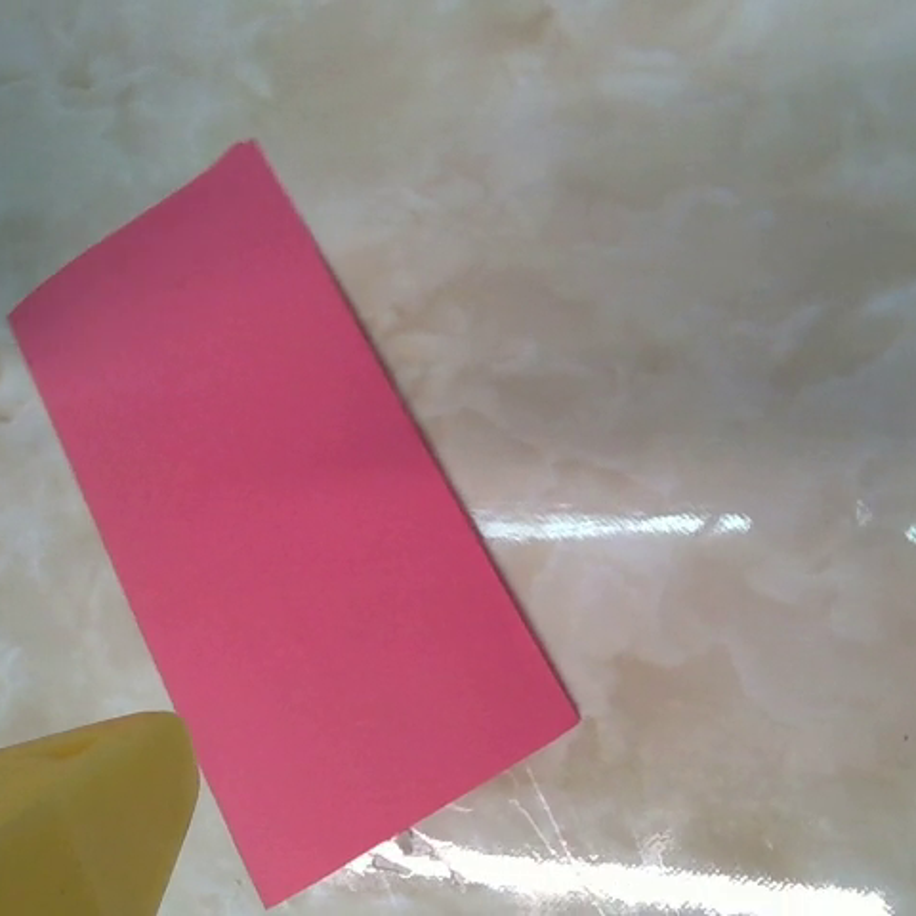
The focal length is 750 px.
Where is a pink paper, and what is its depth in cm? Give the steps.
Location: (292, 516)
Opposite edges: (104, 238), (426, 815)
Size in pixels = √((426 − 104)² + (815 − 238)²) = 661 px
Actual size ≈ 19.5 cm
Distance from the camera = focal length × actual size / size in pixels = 750 × 19.5 / 661 = 22.1 cm
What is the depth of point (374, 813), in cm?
19.9
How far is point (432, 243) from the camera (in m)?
0.199
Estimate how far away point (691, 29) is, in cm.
18.3
